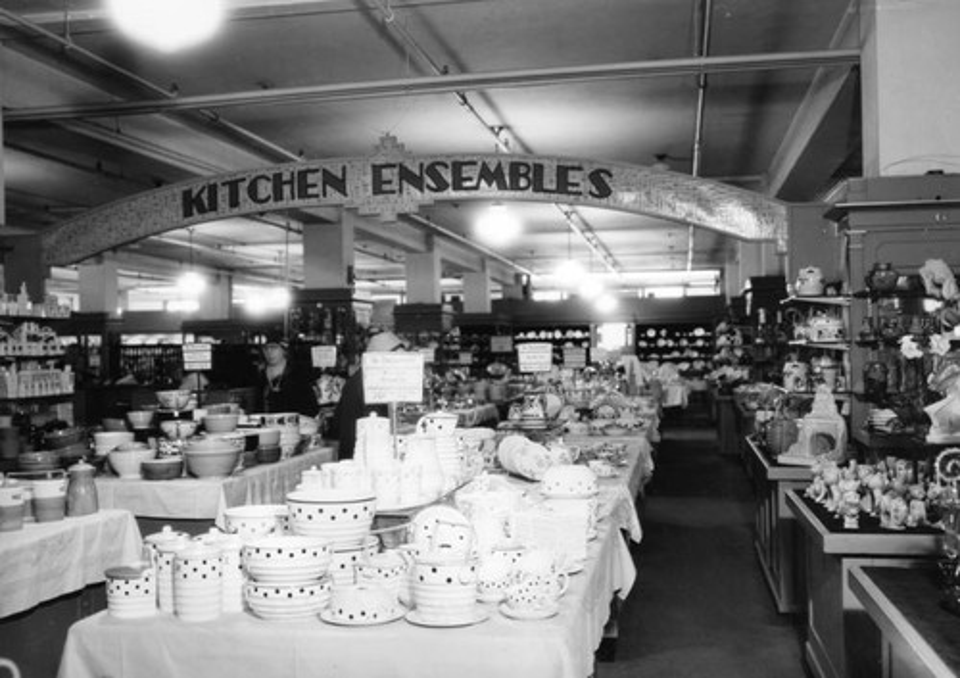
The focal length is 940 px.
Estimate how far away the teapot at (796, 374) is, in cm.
782.0
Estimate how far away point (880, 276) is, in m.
4.828
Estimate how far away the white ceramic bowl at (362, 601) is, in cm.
231.5
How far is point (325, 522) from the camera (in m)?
2.541
